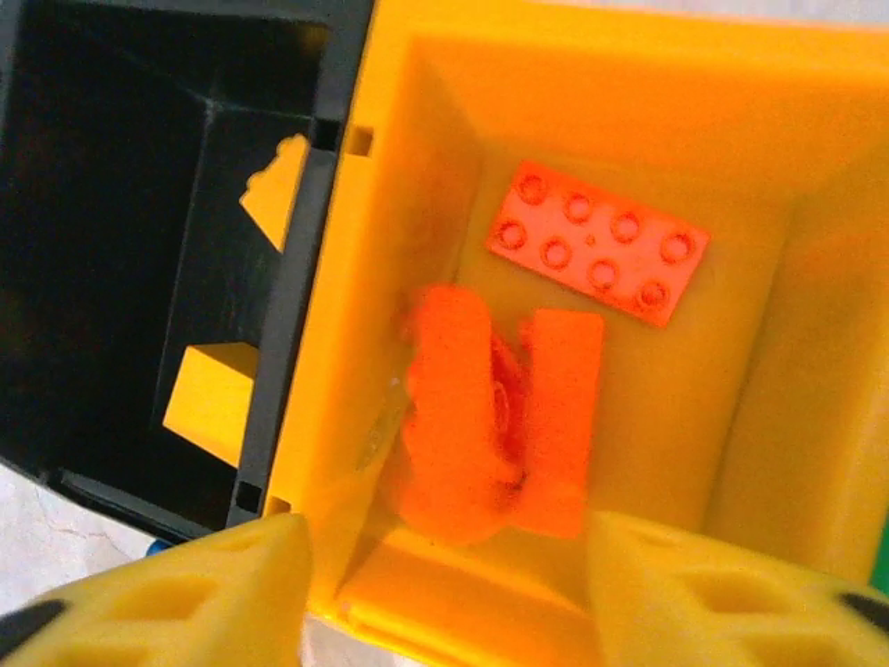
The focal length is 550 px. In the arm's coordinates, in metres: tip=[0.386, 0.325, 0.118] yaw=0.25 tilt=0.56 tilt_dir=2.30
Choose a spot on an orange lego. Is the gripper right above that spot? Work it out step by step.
Orange lego: at (631, 256)
Spot straight below the gripper: (502, 474)
Offset right in the picture ≈ 0.035 m
Offset up in the picture ≈ 0.061 m
Picture right, in the arm's axes = (cos(yaw), sin(yaw)) = (cos(0.25), sin(0.25)) = (0.969, 0.247)
Picture up, in the arm's axes = (-sin(yaw), cos(yaw)) = (-0.247, 0.969)
Move = offset right · picture right + offset up · picture up = 0.035 · (0.969, 0.247) + 0.061 · (-0.247, 0.969) = (0.019, 0.068) m
New position = tip + move = (0.386, 0.325) + (0.019, 0.068) = (0.405, 0.393) m
Length of the move = √(0.019² + 0.068²) = 0.071 m
Lined up (within 0.02 m)? 0.071 ≥ 0.02, so no
